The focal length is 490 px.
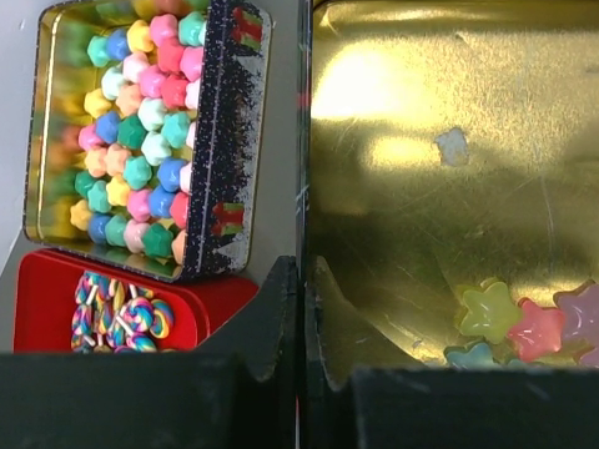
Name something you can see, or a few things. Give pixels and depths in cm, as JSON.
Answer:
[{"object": "candies", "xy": [569, 324], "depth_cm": 17.6}, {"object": "tin", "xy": [493, 94], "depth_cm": 17.6}]

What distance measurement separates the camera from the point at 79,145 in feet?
1.26

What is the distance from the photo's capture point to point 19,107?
1.254 feet

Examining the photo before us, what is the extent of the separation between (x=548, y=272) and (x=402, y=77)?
89 mm

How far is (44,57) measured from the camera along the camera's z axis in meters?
0.35

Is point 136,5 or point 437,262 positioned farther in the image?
point 136,5

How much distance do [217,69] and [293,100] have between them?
0.05 m

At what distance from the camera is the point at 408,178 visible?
178mm

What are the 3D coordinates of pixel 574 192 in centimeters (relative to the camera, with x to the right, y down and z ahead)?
(10.0, -1.2, 17.6)

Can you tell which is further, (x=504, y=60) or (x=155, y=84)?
(x=155, y=84)

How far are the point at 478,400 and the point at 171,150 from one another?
33.1 cm

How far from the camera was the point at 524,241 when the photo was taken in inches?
6.99

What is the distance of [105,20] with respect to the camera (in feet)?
1.17

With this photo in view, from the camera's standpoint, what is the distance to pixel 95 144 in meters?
0.37

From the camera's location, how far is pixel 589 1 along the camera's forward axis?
170 millimetres

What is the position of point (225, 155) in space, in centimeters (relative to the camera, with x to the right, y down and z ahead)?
(-4.2, -4.0, 27.8)

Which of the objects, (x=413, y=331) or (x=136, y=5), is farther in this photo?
(x=136, y=5)

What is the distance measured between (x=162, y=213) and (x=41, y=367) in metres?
0.31
